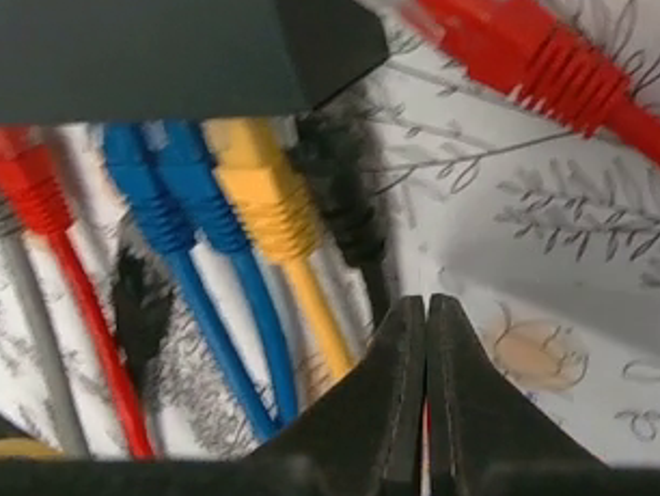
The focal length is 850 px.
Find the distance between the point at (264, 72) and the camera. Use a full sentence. From the lens, the point at (264, 72) is about 12.8 centimeters away.
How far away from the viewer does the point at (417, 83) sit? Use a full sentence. Measured from the camera, the point at (417, 83) is 14.3 centimeters away.
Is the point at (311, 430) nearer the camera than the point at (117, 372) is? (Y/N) Y
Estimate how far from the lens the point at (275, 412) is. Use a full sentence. The image puts the point at (275, 412) at a depth of 20.7 centimeters.
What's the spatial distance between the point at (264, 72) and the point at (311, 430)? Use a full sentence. From the point at (264, 72) to the point at (311, 430) it is 6.0 centimeters.
